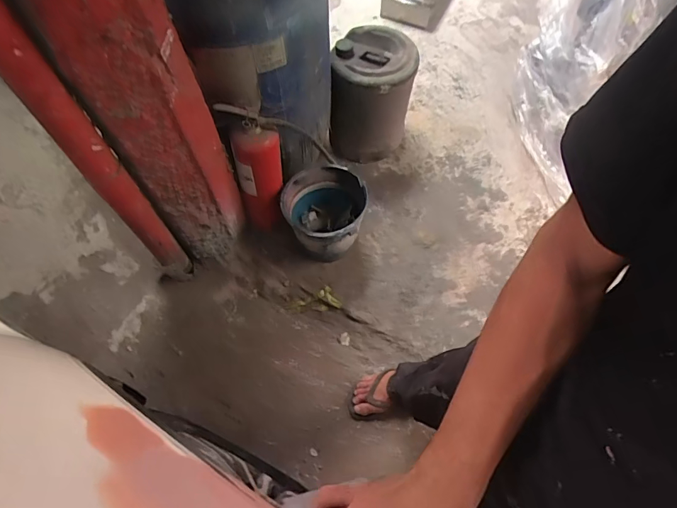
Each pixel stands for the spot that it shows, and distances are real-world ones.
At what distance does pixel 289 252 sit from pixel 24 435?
1.068 m

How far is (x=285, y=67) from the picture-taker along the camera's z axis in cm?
102.5

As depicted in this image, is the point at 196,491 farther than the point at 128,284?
No

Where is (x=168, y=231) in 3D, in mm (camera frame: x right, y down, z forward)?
(-467, -63, 1159)

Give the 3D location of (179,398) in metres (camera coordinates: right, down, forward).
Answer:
(-0.453, 0.412, 1.200)

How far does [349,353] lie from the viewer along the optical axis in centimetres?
130.4

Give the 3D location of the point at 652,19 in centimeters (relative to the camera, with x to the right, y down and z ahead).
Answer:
(87.8, -65.5, 117.6)

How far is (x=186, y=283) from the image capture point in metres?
1.358

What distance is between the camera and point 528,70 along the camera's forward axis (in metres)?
1.461

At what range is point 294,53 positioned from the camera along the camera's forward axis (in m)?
1.021

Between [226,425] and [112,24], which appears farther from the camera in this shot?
[226,425]

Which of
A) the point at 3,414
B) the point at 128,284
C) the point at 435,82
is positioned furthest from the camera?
the point at 435,82

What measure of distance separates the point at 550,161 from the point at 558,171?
0.042m

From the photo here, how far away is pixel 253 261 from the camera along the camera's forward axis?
135.5cm

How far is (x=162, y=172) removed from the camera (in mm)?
971

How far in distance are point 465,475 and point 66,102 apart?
82.9cm

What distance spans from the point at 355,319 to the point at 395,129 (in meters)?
0.685

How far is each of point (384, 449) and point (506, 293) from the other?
965mm

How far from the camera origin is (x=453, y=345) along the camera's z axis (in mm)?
1304

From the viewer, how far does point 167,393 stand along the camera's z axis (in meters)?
1.198

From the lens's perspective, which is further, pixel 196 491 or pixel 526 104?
pixel 526 104

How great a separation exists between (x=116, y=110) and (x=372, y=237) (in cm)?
86.1

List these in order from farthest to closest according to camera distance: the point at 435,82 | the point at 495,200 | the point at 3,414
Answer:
the point at 435,82 > the point at 495,200 > the point at 3,414
